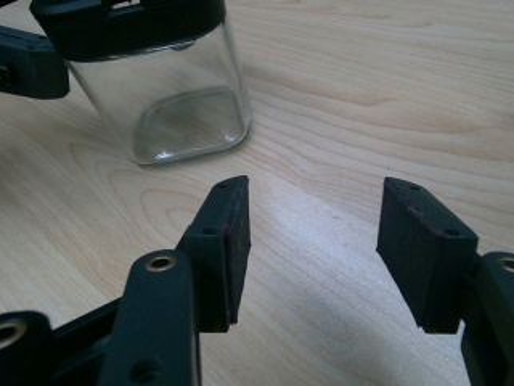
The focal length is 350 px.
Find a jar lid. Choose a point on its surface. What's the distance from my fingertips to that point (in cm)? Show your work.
Where the fingertips would meet: at (314, 213), depth ≈ 11.2 cm
Jar lid: at (97, 29), depth ≈ 13.0 cm
Ahead = object depth - fingertip depth = 13.0 - 11.2 = 1.8 cm
Right of the fingertips ≈ -8.0 cm
Down from the fingertips ≈ -6.8 cm
Total distance = sqrt(ahead^2 + right^2 + down^2) = sqrt(1.8^2 + (-8.0)^2 + (-6.8)^2) = 10.7 cm
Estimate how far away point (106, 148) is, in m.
0.209
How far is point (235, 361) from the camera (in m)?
0.122
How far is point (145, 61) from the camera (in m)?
0.144
